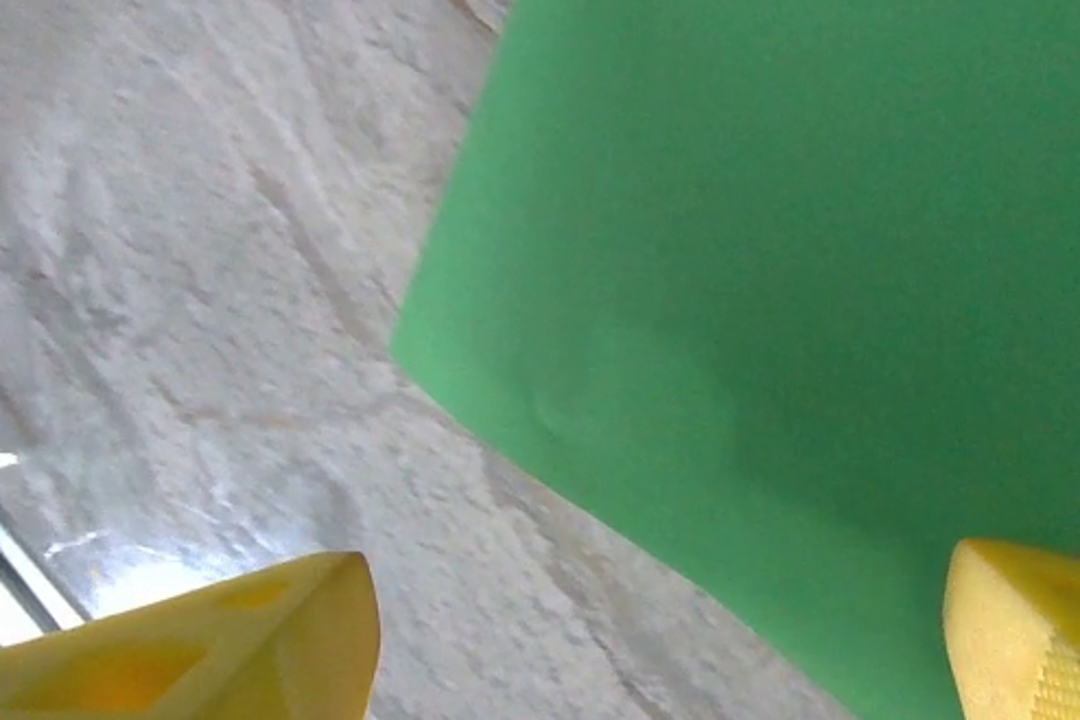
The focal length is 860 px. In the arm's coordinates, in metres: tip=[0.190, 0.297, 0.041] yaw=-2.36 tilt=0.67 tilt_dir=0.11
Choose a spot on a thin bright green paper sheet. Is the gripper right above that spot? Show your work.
Thin bright green paper sheet: at (908, 123)
Going straight down, the gripper lands at: (759, 519)
Gap right in the picture ~ 0.021 m
Gap up in the picture ~ 0.051 m
Picture right, in the arm's axes = (cos(yaw), sin(yaw)) = (cos(-2.36), sin(-2.36)) = (-0.710, -0.704)
Picture up, in the arm's axes = (-sin(yaw), cos(yaw)) = (0.704, -0.710)
Move = gap right * picture right + gap up * picture up = 0.021 * (-0.710, -0.704) + 0.051 * (0.704, -0.710) = (0.021, -0.051) m
New position = tip + move = (0.190, 0.297) + (0.021, -0.051) = (0.211, 0.246) m
Length of the move = sqrt(0.021**2 + (-0.051)**2) = 0.055 m
Lined up (within 0.02 m)? 0.055 >= 0.02, so no
